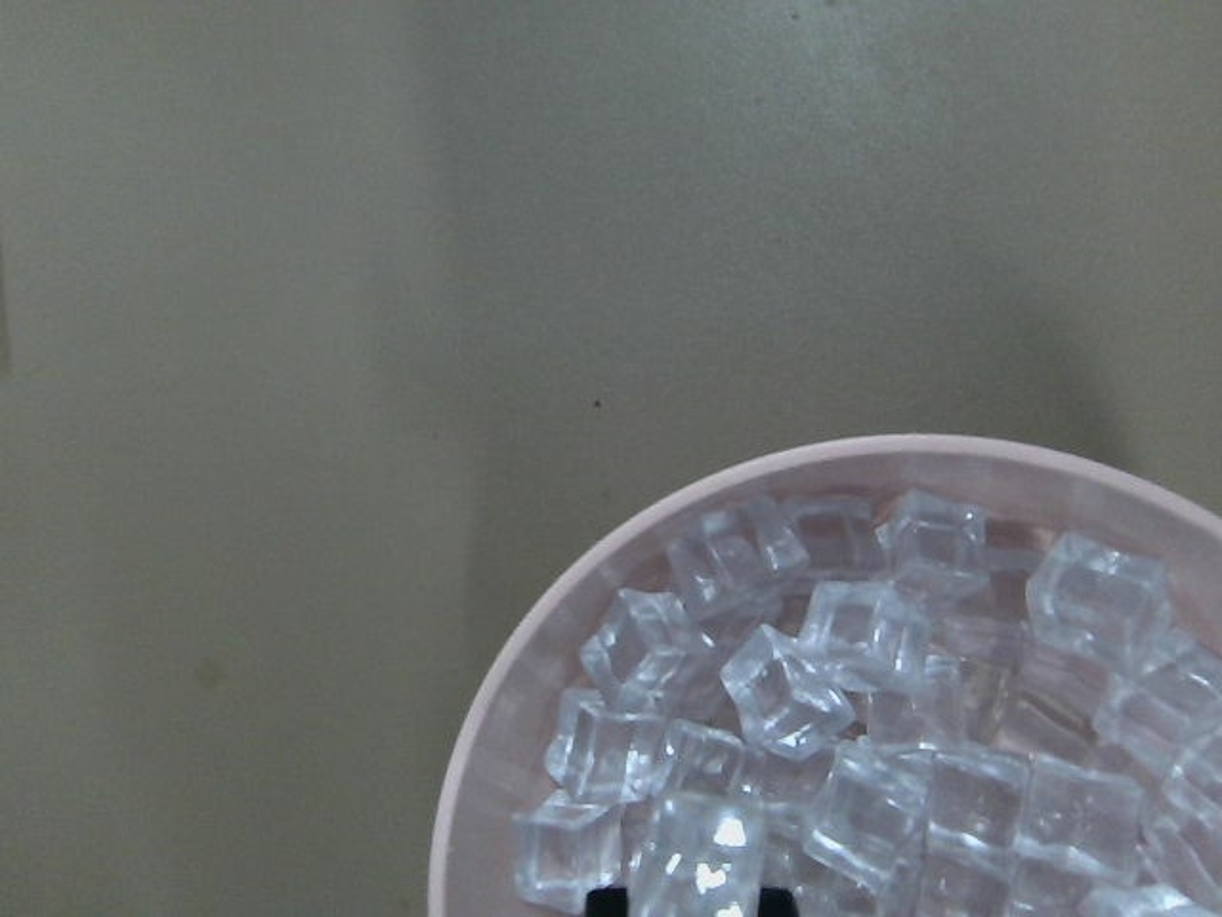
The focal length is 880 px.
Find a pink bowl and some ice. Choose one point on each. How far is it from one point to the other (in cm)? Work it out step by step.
Pink bowl: at (1045, 488), depth ≈ 18.0 cm
Ice: at (566, 839), depth ≈ 21.8 cm
Gap across the image ≈ 13.3 cm
Depth gap = 21.8 - 18.0 = 3.8 cm
Total distance = √(gap across the image² + depth gap²) = √(13.3² + 3.8²) = 13.8 cm
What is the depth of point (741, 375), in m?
0.273
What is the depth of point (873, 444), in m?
0.172
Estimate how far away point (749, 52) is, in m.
0.270
